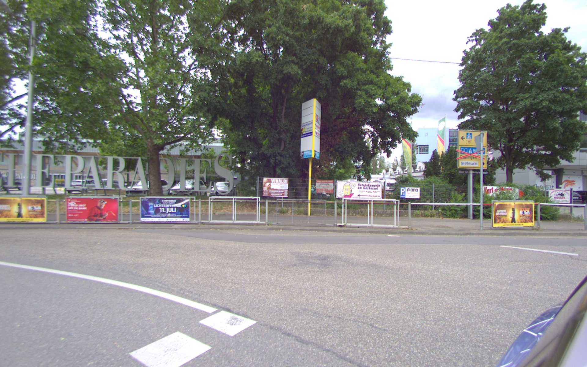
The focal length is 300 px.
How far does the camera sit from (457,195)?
14.7 metres

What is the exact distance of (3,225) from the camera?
1099 centimetres

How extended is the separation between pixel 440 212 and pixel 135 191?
19084 millimetres

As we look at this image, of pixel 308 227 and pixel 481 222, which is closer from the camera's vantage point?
pixel 308 227

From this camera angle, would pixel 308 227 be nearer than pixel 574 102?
Yes

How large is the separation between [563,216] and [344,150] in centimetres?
1137

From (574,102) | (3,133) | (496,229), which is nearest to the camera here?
(496,229)

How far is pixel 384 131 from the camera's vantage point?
17.4 metres

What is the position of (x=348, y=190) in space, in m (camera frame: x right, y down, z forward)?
(2.85, 0.47, 14.60)

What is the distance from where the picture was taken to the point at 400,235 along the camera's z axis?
378 inches

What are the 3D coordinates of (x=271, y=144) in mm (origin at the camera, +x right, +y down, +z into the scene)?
(-926, -1726, 15193)

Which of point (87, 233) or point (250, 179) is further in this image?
point (250, 179)

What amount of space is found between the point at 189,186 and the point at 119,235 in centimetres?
1381

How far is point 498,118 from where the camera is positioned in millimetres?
16064

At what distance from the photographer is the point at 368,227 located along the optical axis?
10575 mm

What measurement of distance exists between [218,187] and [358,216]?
36.2 ft

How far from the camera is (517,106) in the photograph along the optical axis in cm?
1514

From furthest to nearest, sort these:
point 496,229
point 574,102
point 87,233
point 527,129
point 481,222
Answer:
point 527,129 > point 574,102 > point 481,222 > point 496,229 > point 87,233

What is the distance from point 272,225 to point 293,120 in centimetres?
604

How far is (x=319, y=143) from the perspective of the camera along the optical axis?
1684 cm

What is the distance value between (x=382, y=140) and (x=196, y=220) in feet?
37.1

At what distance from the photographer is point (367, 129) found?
20.0 metres

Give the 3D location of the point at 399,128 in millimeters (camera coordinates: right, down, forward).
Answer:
(5136, -2314, 14195)
